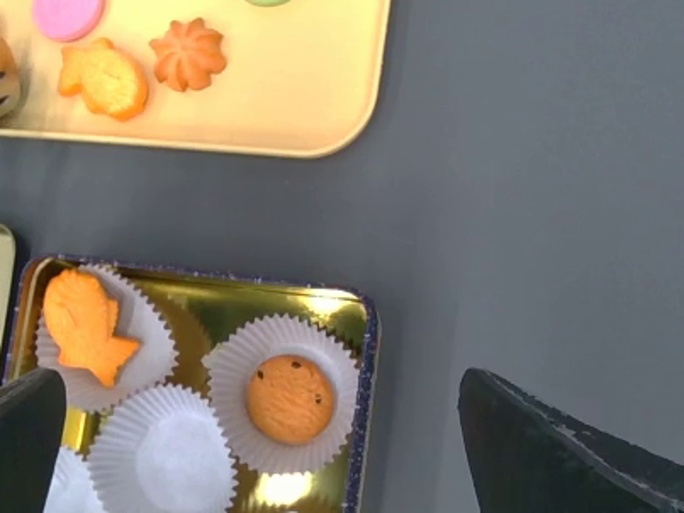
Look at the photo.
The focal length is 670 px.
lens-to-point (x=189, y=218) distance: 35.5 cm
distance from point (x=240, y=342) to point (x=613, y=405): 17.3 cm
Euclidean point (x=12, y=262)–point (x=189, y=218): 10.5 cm
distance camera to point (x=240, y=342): 31.1 cm
